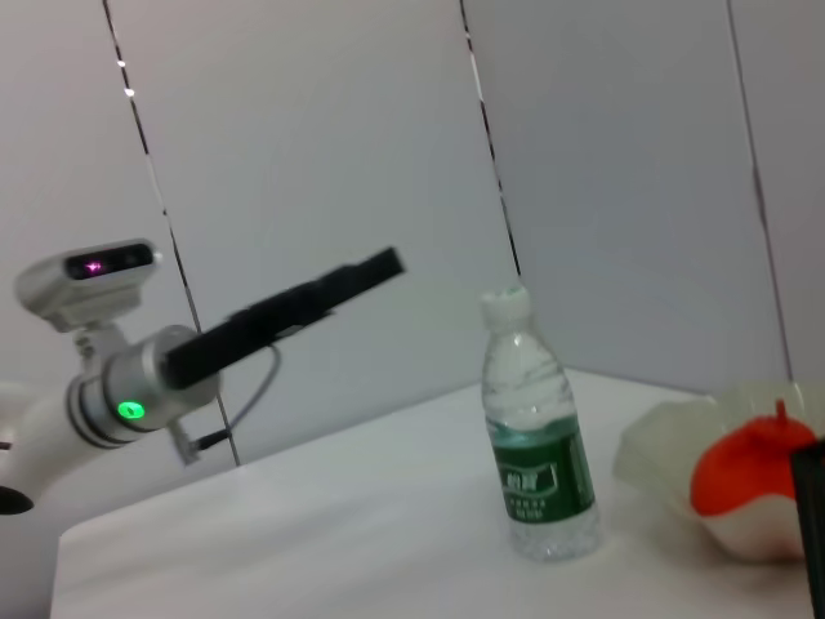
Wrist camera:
Planning a pinch grasp: is the bottle narrower than the 3.6 centimetres finger gap?
Answer:
No.
Tell me which of the fruit plate and the orange sits nearer to the lens. Answer in a sentence.
Answer:
Of the fruit plate and the orange, the shallower in depth is the orange.
Give me a length estimate for the bottle. Give it in centimeters. No need to be exact. Answer in a sentence.
Answer:
The estimate for the length of the bottle is 18 centimetres.
How distant is the orange at (750, 468) from the bottle at (535, 445) in centimeters? No need to be exact. Answer in a sentence.
Answer:
The estimated distance from the orange to the bottle is 12 centimetres.
